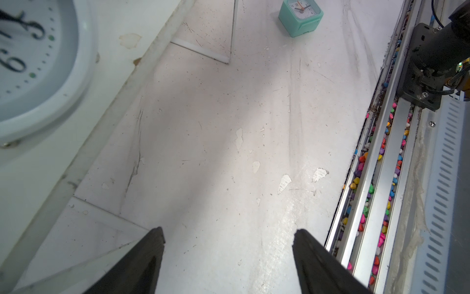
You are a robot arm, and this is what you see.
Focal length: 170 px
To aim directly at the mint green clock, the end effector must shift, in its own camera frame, up.
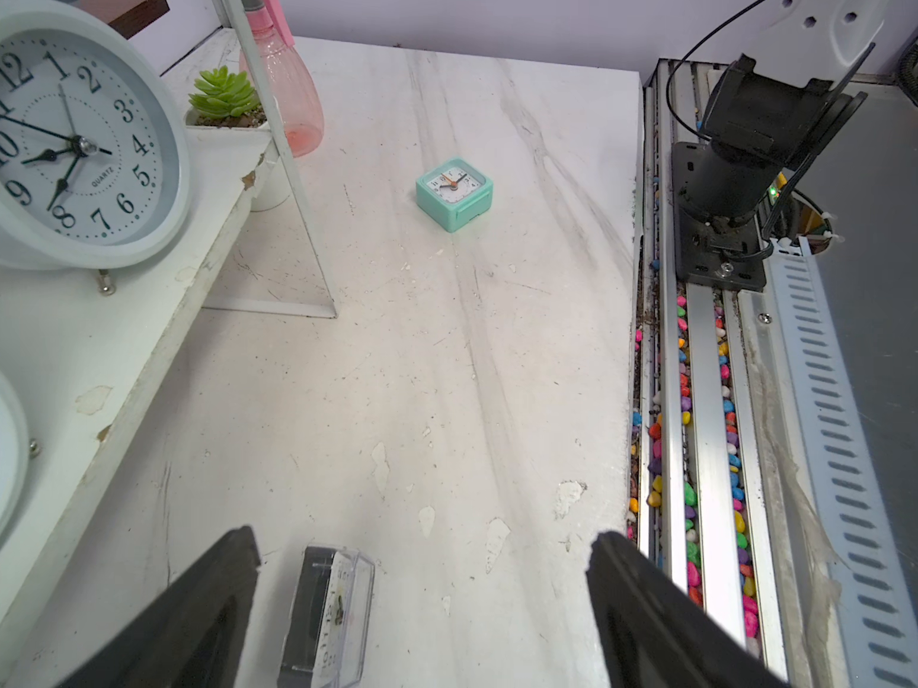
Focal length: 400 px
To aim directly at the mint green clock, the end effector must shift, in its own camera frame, up.
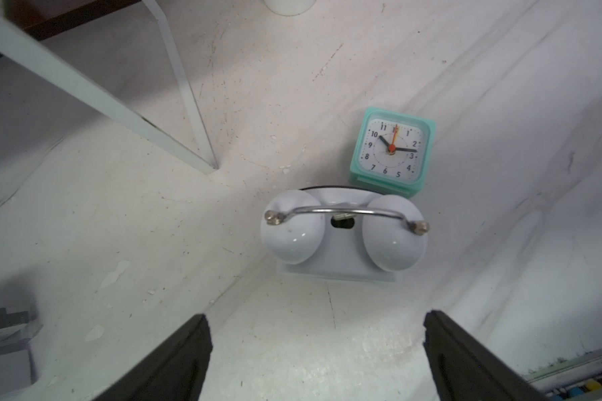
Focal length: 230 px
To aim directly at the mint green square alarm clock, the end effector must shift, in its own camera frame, up.
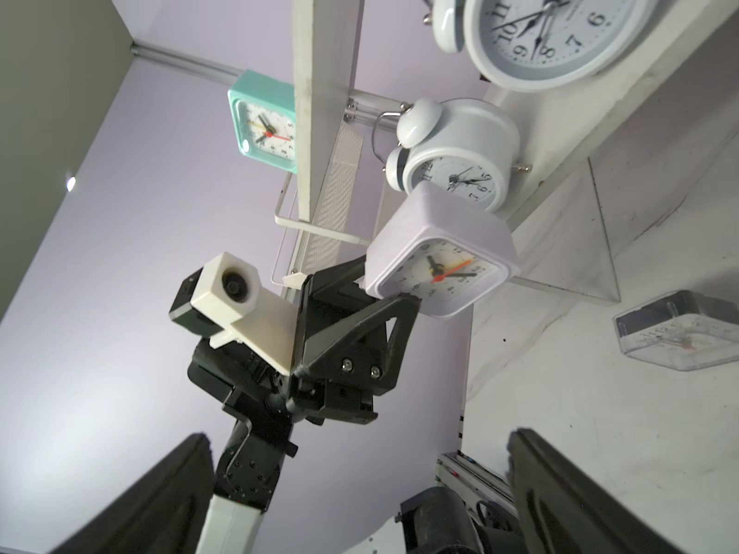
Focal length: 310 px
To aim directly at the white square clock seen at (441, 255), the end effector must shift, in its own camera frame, up.
